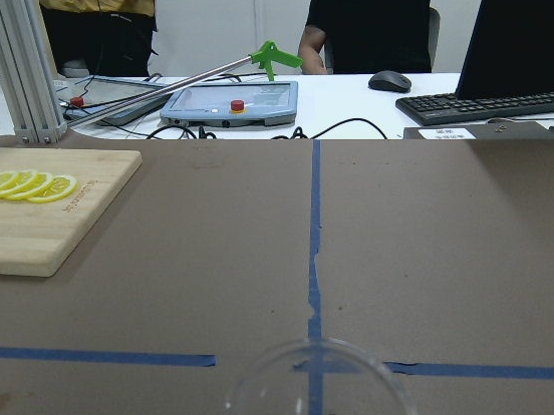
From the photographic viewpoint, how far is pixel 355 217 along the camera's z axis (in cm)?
49.2

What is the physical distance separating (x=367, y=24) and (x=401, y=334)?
55.54 inches

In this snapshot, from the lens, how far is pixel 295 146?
2.120 ft

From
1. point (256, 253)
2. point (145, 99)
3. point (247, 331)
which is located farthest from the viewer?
point (145, 99)

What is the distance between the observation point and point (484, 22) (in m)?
0.616

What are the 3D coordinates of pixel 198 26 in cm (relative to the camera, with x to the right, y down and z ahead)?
(-41.1, -94.6, 240.9)

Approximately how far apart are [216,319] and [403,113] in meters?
0.789

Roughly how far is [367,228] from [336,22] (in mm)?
1303

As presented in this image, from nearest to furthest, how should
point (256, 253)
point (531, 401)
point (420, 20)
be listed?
point (531, 401)
point (256, 253)
point (420, 20)

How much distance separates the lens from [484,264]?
42.2cm

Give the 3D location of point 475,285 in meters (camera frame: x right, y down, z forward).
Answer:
(0.169, 0.066, 0.399)

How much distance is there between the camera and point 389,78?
115.6 cm

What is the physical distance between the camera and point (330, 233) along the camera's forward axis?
469 millimetres

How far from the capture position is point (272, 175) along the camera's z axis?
576 mm

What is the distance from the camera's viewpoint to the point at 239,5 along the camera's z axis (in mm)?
2350

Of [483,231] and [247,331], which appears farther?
[483,231]

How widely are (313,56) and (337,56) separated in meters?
0.091

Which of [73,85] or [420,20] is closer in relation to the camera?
[73,85]

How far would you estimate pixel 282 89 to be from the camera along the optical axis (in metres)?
1.098

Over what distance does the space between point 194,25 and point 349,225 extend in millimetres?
2215

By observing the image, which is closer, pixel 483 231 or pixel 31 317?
pixel 31 317

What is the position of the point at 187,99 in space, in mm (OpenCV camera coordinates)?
(-205, -247, 1057)

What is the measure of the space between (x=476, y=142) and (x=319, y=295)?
0.381 m
